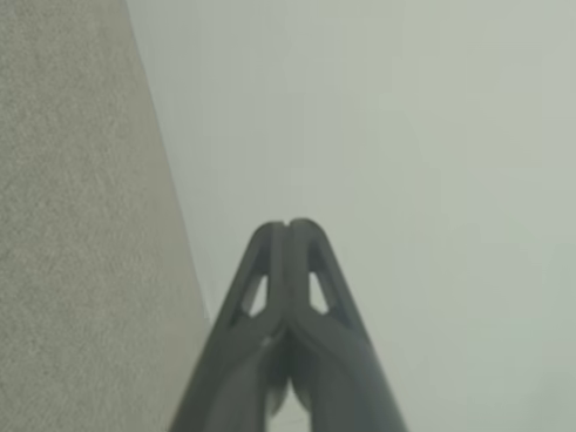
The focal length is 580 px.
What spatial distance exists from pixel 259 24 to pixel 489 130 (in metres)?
0.29

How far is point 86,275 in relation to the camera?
29.9cm

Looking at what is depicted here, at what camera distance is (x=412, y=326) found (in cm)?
83.5

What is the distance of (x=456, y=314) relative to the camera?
0.81 m

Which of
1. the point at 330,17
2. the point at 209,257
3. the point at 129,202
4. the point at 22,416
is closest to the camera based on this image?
the point at 22,416

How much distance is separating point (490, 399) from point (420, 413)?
0.11 meters

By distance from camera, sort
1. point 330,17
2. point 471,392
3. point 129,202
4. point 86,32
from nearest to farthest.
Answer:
point 86,32 → point 129,202 → point 330,17 → point 471,392

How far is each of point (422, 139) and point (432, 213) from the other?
0.351 ft

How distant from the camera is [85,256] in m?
0.30

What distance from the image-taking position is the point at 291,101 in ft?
2.12

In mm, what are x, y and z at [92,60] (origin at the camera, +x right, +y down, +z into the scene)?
(-109, -87, 323)

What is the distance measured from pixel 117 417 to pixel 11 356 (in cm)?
10.8

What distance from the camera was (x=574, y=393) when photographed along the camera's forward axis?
0.88 m

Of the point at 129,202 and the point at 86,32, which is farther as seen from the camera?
the point at 129,202

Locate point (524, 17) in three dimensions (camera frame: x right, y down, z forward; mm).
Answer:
(244, -206, 574)

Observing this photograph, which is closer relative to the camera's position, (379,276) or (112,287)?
(112,287)

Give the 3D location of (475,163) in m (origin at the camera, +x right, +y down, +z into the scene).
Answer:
(0.224, -0.064, 0.677)

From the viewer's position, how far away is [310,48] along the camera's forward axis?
60.9cm

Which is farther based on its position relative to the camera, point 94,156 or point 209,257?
point 209,257

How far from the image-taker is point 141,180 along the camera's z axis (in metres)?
0.38

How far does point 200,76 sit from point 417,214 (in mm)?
313

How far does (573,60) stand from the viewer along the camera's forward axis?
0.59 m

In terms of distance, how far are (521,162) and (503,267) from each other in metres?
0.16
